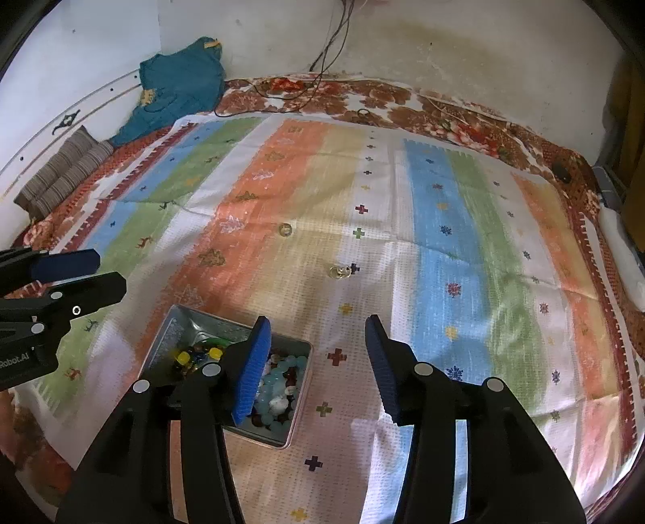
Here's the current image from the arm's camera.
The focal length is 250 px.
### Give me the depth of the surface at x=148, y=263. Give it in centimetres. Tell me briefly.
Approximately 29.1 cm.

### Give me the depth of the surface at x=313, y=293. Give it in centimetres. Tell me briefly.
Approximately 28.3 cm.

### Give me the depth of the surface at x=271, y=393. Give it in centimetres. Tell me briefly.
Approximately 20.8 cm.

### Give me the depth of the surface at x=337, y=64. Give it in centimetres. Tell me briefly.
Approximately 68.9 cm.

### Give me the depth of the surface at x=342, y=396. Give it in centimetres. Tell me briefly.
Approximately 20.9 cm.

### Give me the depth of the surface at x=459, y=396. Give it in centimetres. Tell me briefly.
Approximately 6.3 cm.

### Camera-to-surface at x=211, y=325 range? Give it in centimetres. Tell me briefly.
Estimated at 21.4 cm.

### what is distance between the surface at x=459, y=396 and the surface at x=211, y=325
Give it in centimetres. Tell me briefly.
Just about 21.3 cm.

